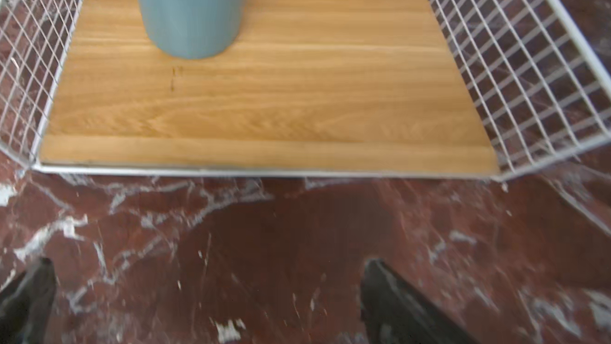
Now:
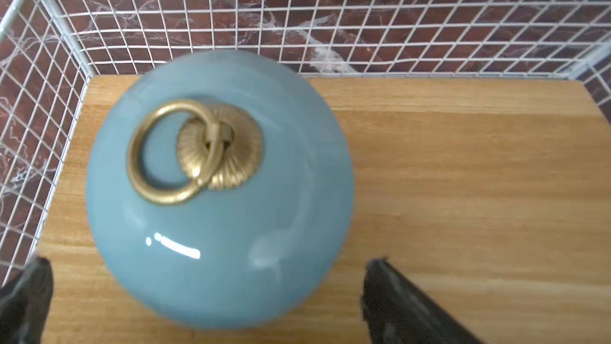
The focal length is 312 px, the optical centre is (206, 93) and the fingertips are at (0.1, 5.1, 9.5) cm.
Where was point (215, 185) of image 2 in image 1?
out of view
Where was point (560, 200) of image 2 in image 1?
[382, 12]
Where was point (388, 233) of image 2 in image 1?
[288, 27]
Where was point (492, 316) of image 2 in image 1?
[335, 58]
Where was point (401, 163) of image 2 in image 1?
out of view
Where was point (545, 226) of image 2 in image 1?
[371, 23]
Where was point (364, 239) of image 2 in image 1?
[273, 29]
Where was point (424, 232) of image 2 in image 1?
[308, 26]
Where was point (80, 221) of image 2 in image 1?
[98, 26]
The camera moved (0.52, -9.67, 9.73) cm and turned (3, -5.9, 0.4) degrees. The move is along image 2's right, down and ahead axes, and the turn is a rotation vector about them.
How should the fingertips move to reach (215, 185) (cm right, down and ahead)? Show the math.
Same point in image 1: out of view, so can't triangulate
Depth by eye ≈ 7.3 cm
Right of the camera ≈ 0.2 cm
Down from the camera ≈ 2.0 cm
Offset = (right, down, depth) − fingertips = (0.2, 2.0, 7.3) − (0.1, 5.1, 9.5) = (0.1, -3.1, -2.2) cm
If I closed now, would that point be between the fingertips? no
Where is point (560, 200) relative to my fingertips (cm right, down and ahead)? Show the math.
Same point in image 1: (382, 12)
Lens distortion: small, but non-square pixels can throw off triangulation
Depth by eye ≈ 14.4 cm
Right of the camera ≈ 16.4 cm
Down from the camera ≈ 4.6 cm
Offset = (right, down, depth) − fingertips = (16.4, 4.6, 14.4) − (0.1, 5.1, 9.5) = (16.3, -0.5, 4.9) cm
If I closed now, would that point be between the fingertips? no
